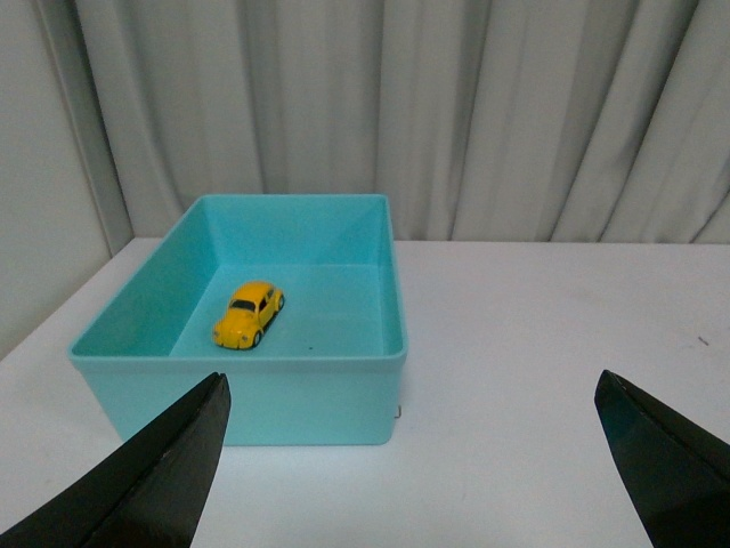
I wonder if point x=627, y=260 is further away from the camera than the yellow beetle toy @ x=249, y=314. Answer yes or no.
yes
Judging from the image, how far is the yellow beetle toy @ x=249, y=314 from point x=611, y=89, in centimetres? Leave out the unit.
50.8
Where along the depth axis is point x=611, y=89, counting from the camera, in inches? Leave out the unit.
21.8
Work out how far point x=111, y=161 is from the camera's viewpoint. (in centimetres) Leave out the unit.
61.8
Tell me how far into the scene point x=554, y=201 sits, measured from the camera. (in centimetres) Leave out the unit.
65.0
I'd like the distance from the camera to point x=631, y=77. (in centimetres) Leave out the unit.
54.7
